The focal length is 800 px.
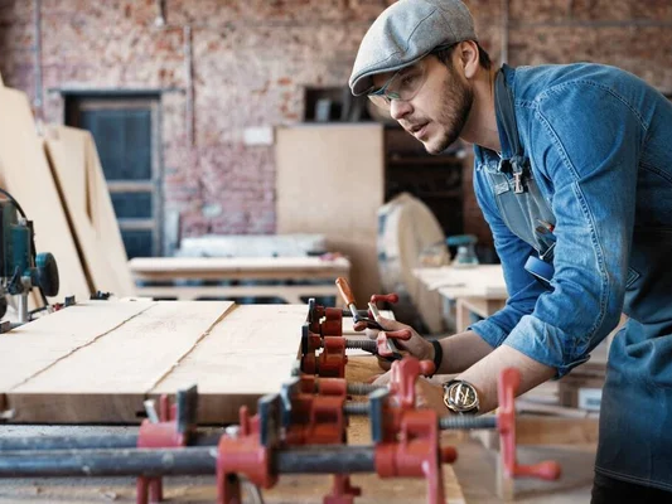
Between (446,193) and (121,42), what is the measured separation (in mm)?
3150

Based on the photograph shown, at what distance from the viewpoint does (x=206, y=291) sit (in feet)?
16.5

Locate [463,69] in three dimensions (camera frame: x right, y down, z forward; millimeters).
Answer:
(226, -323, 1420)

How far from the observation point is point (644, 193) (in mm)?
1381

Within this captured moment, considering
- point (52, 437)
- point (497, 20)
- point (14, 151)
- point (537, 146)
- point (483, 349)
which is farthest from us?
point (497, 20)

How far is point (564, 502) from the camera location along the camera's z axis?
324cm

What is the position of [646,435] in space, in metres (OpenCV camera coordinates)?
(0.60, 0.35, 1.54)

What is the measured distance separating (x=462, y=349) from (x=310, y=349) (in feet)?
1.34

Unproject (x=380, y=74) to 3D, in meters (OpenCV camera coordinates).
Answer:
(0.08, -0.31, 1.41)

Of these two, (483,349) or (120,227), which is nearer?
(483,349)

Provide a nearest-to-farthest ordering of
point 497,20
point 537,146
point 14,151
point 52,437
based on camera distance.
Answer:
point 52,437 → point 537,146 → point 14,151 → point 497,20

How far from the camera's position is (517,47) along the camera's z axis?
702cm

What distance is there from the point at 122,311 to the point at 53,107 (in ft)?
19.1

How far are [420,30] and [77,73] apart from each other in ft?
20.7

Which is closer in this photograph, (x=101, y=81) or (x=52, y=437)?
(x=52, y=437)

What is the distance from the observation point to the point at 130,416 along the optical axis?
1.04m

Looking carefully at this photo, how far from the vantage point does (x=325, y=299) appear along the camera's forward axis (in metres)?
5.35

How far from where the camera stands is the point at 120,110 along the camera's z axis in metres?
7.12

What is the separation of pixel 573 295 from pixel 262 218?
595cm

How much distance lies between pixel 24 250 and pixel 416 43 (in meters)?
1.34

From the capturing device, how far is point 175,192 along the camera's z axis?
278 inches

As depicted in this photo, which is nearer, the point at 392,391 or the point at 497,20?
the point at 392,391

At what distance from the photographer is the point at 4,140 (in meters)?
3.26
